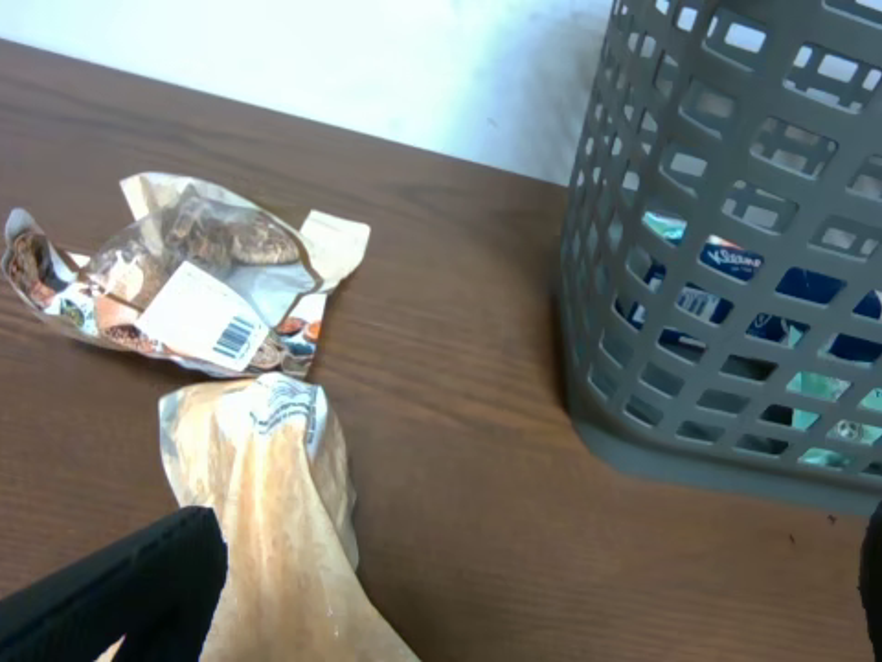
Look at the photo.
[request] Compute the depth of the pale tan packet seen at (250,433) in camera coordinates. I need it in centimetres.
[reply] Roughly 21.8 cm
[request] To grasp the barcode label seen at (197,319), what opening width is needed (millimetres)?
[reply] Roughly 49 mm
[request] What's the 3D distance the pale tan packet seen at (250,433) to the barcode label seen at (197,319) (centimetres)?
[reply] Roughly 8.4 cm
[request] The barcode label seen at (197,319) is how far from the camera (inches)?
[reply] Roughly 10.7 in
